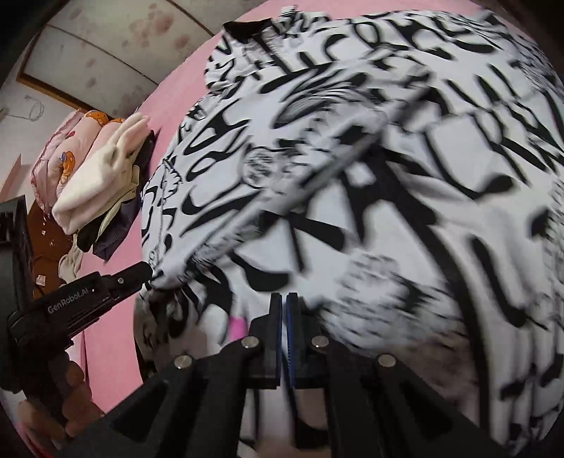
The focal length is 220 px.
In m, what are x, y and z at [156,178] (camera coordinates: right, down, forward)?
(-0.228, -0.114, 0.333)

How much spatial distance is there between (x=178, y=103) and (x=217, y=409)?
73.8 centimetres

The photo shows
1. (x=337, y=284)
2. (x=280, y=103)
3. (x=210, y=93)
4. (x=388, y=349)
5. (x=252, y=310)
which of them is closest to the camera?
(x=388, y=349)

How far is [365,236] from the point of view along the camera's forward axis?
5.22 inches

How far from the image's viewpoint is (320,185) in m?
0.168

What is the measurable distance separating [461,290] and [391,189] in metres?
0.084

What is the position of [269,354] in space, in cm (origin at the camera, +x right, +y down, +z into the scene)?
(-0.5, 4.5, 7.8)

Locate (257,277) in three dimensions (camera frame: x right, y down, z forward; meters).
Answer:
(-0.020, 0.029, 0.173)

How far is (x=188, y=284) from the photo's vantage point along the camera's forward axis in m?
0.218

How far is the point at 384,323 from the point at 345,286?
1.31 inches

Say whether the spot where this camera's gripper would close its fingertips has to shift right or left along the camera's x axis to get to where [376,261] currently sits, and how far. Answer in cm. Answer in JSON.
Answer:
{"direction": "right", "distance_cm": 5.4}

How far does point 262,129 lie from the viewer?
22.3cm

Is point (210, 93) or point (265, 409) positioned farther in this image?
point (210, 93)

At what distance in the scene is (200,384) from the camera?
0.063m

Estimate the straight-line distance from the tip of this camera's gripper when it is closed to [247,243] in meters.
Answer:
0.075

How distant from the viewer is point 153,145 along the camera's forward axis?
47.0 cm

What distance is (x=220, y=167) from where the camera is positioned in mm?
237

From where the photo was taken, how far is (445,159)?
0.120 m

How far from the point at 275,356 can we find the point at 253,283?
100mm

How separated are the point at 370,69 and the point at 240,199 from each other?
0.212 metres

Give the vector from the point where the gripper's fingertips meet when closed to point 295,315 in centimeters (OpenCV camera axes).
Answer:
(0.5, 0.0, -2.7)

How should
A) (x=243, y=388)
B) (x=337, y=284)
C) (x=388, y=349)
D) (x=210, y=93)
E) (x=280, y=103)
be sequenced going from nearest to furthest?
(x=243, y=388) < (x=388, y=349) < (x=337, y=284) < (x=280, y=103) < (x=210, y=93)

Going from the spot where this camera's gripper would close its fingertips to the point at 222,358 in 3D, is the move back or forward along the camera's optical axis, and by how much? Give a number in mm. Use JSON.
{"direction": "back", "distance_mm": 59}

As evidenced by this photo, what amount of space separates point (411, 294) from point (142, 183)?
51.4cm

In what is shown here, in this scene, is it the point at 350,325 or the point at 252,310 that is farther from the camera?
the point at 252,310

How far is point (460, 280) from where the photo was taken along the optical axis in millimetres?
86

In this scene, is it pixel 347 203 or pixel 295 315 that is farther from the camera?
pixel 347 203
